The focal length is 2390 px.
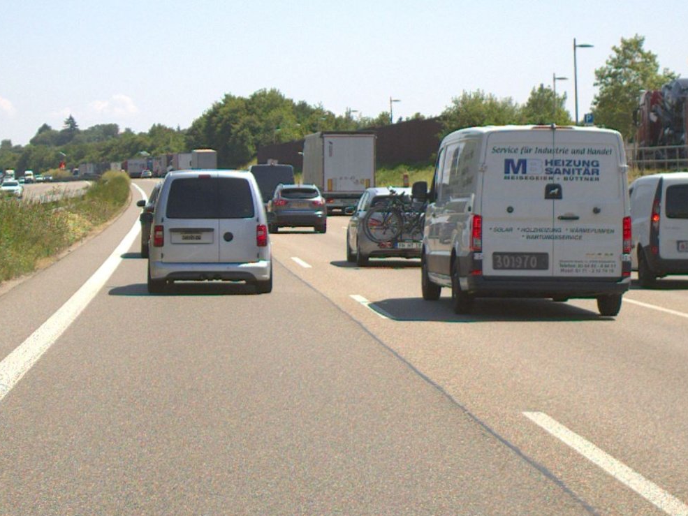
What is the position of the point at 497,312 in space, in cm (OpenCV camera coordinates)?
(180, 63, 2814)

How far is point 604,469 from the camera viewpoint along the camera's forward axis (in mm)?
13369

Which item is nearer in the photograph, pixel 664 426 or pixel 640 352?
pixel 664 426

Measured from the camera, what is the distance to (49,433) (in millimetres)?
14815

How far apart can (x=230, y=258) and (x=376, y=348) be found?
33.2 feet

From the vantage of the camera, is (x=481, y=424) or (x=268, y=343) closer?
(x=481, y=424)

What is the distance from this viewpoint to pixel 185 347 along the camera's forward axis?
22.9 m

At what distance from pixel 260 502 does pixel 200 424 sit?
383 cm

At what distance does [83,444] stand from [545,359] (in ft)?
26.7

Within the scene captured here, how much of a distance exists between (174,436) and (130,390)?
3164 mm

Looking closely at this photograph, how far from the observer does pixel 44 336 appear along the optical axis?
79.2ft

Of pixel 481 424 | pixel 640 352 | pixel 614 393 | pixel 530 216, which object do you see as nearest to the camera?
pixel 481 424

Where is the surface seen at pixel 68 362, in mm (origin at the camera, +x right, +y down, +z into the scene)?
(-2406, 908, 20883)

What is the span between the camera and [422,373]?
65.6 feet

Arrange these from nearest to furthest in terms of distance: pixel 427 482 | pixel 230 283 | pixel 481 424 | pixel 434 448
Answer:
pixel 427 482 < pixel 434 448 < pixel 481 424 < pixel 230 283

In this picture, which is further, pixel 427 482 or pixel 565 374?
pixel 565 374

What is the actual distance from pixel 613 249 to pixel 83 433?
13352 millimetres

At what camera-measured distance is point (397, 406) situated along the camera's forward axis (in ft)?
55.8

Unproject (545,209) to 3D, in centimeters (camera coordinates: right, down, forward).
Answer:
(228, -55, 2725)

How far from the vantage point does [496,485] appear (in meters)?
12.6

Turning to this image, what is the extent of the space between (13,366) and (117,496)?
8236mm

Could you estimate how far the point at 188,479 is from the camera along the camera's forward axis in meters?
12.6

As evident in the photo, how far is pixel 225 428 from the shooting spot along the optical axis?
603 inches
